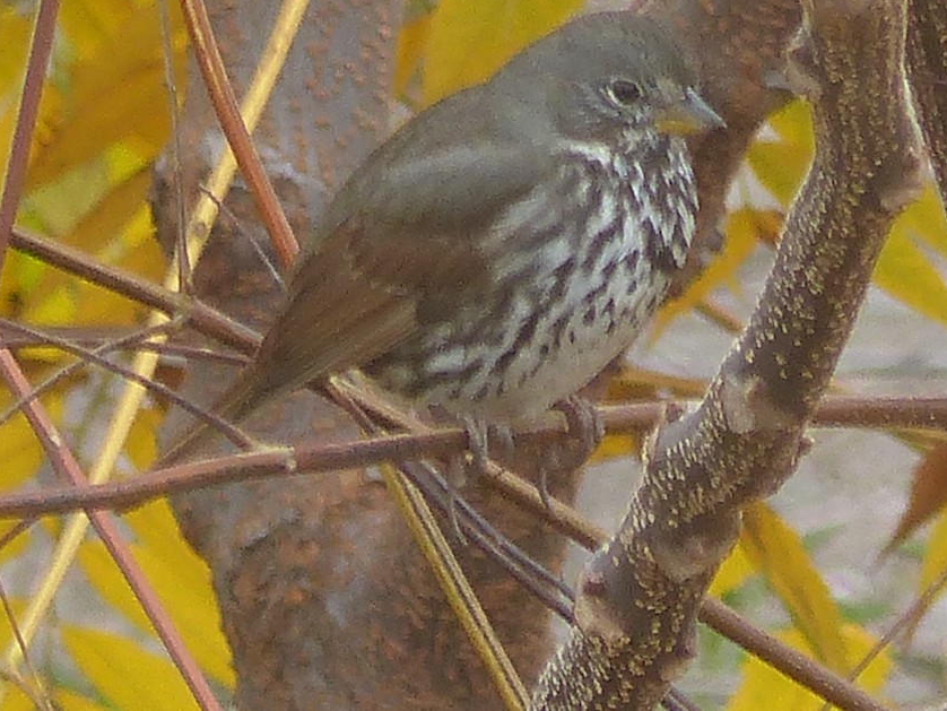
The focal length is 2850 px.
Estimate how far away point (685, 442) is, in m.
0.44
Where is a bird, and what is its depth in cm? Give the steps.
Pixel: (500, 236)
Endpoints: (162, 460), (695, 77)
Apparent size = sqrt((695 - 162)^2 + (460 - 77)^2) = 656 px
Physical size ≈ 15.9 cm
Distance = focal length * physical size / apparent size = 2850 * 15.9 / 656 = 69.1 cm
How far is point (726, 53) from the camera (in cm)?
63.8
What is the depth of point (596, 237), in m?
0.68
